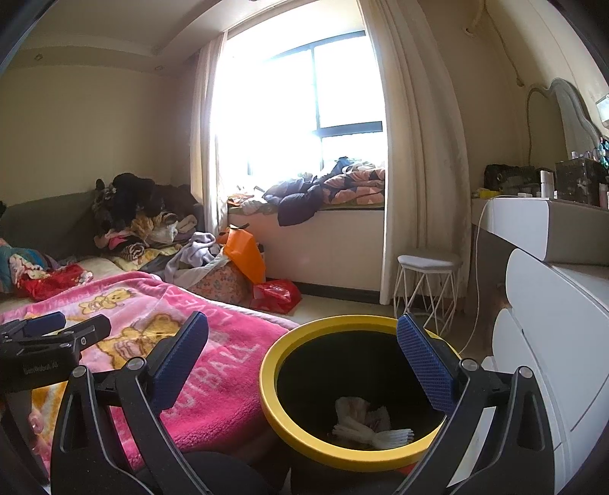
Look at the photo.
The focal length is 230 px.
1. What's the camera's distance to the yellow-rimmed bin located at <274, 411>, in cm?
about 19.0 cm
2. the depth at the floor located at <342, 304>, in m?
about 1.596 m
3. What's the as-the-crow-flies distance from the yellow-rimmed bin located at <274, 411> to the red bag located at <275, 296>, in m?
about 1.392 m
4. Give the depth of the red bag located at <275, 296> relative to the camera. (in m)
about 1.566 m
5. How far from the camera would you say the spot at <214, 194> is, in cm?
about 188.3 cm
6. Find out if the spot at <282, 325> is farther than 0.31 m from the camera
yep
